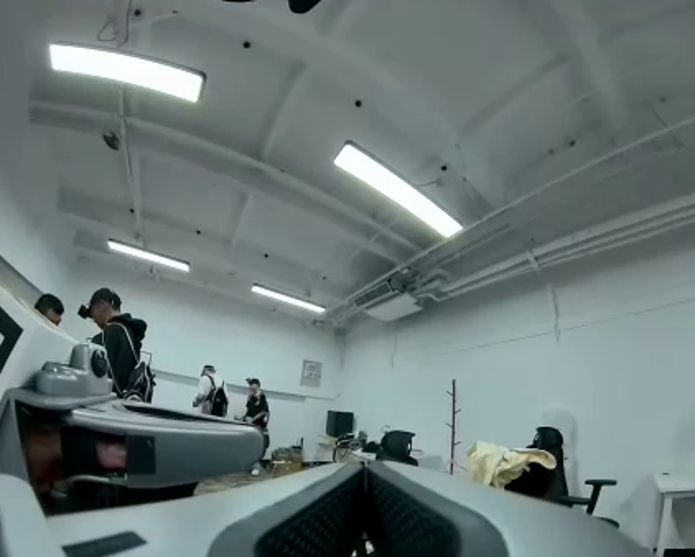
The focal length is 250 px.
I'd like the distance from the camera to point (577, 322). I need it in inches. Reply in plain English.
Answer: Point (577, 322) sits 72.3 in from the camera.
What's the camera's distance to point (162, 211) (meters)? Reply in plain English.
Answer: Point (162, 211) sits 3.212 m from the camera.
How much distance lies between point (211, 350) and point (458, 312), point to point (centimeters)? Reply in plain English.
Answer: In the real scene, point (211, 350) and point (458, 312) are separated by 427.2 cm, point to point.
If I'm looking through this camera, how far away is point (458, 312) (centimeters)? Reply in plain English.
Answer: From the lens, point (458, 312) is about 322.8 cm away.
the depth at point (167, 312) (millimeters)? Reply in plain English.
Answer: Point (167, 312) sits 4058 mm from the camera.
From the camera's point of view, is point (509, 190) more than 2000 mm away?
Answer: yes
